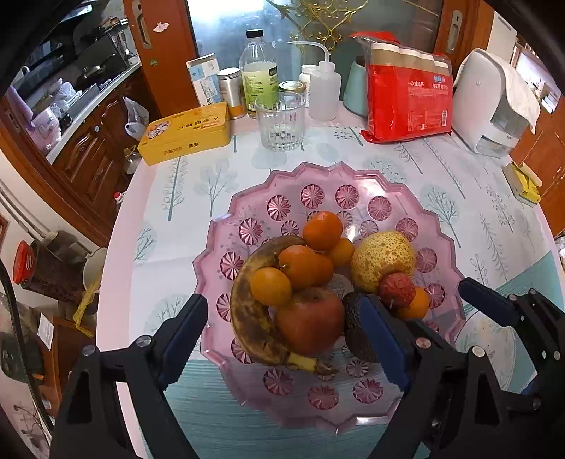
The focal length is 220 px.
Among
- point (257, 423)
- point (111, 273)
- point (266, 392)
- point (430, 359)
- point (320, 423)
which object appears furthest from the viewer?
point (111, 273)

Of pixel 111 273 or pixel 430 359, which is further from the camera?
pixel 111 273

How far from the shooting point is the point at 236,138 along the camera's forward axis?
1.254ft

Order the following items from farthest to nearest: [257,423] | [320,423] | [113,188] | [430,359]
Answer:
[113,188] → [257,423] → [320,423] → [430,359]

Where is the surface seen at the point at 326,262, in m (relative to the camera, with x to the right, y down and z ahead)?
(0.047, 0.024, 0.224)

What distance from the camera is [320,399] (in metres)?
0.152

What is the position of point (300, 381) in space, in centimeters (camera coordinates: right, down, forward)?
(1.8, 13.0, 16.9)

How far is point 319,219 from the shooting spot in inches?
8.94

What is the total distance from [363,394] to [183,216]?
0.319 m

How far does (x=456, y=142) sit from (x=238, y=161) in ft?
1.826

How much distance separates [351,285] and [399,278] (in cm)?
7.7

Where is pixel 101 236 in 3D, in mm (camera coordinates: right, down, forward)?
(-967, -19, 872)

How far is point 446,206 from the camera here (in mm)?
298

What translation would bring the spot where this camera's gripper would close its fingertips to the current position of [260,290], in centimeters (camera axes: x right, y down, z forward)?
(-1.7, 0.6, 4.3)

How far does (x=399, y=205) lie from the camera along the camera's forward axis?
0.762 feet

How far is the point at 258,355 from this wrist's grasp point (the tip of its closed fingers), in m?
0.066

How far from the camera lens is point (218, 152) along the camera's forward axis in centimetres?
36.5

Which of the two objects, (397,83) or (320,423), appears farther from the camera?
(397,83)

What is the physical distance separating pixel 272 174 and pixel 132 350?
218mm

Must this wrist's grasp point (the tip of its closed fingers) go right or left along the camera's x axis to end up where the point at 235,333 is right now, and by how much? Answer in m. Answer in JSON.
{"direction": "left", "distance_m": 0.038}

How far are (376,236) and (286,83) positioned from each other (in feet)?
1.233

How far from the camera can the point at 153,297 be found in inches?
9.70

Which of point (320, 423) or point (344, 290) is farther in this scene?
point (344, 290)

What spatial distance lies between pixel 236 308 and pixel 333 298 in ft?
0.290

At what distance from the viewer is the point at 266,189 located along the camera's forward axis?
241 millimetres

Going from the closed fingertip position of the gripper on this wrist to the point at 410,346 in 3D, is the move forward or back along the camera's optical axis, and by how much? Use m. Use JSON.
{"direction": "back", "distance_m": 0.063}

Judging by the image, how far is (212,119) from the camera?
0.344 meters
